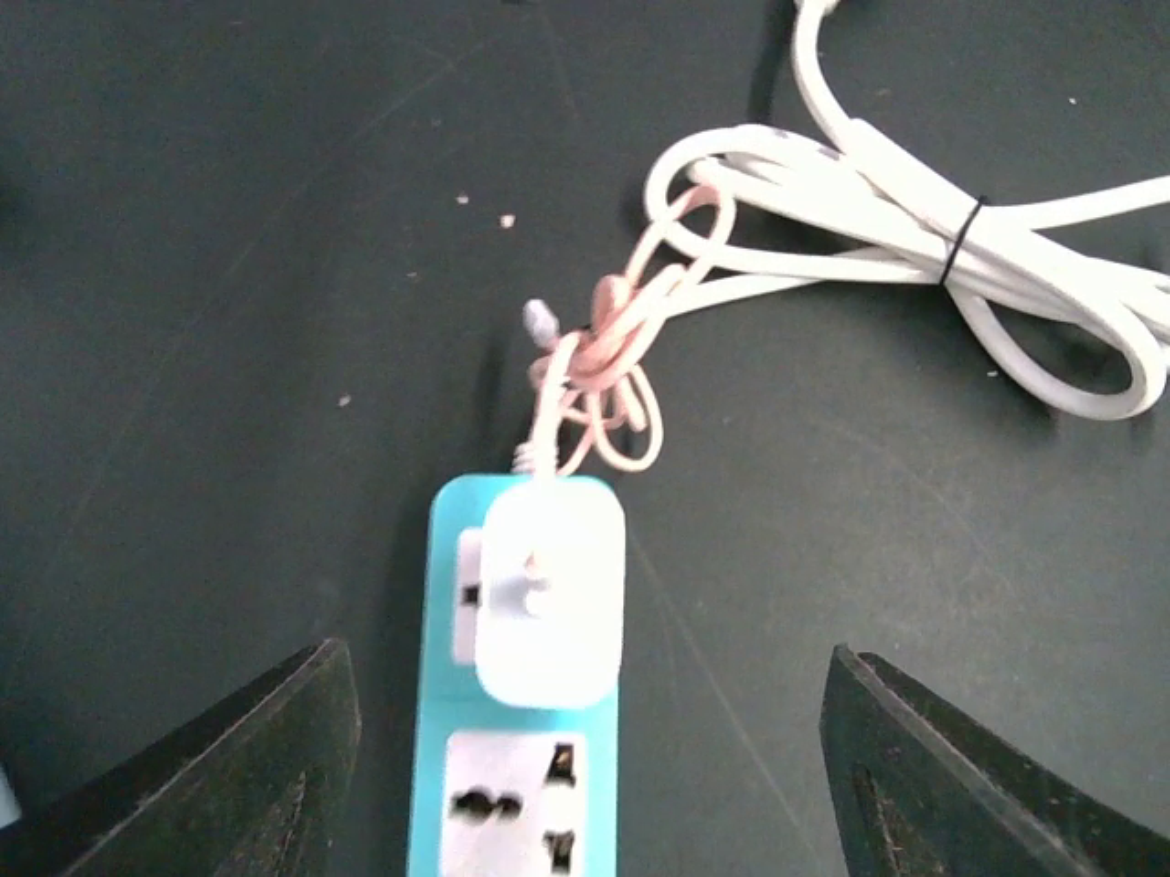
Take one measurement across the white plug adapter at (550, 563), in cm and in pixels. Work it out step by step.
Actual size ≈ 4.4 cm
Opposite edges: (550, 479), (550, 707)
Size in pixels = 707 − 479 = 228 px
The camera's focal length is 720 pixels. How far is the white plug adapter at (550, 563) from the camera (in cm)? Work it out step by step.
Depth = focal length × actual size / size in pixels = 720 × 4.4 / 228 = 13.9 cm
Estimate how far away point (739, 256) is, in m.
0.224
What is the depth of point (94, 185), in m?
0.248
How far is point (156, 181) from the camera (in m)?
0.247
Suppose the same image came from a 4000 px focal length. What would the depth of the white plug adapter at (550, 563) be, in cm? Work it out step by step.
Depth = focal length × actual size / size in pixels = 4000 × 4.4 / 228 = 77.2 cm
